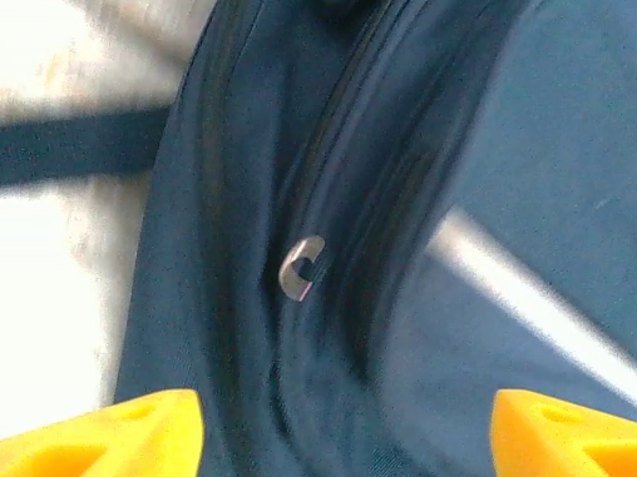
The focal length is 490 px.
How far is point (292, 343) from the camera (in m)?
0.141
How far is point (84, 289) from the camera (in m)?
0.165
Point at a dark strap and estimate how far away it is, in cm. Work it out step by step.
Location: (110, 143)
Edges: (43, 122), (53, 178)
Span in the image = sqrt((53 - 43)^2 + (178 - 122)^2) = 57 px
Actual span: about 1.8 cm
Distance from the camera = focal length * actual span / span in the image = 490 * 1.8 / 57 = 15.5 cm
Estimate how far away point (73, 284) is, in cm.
16.2
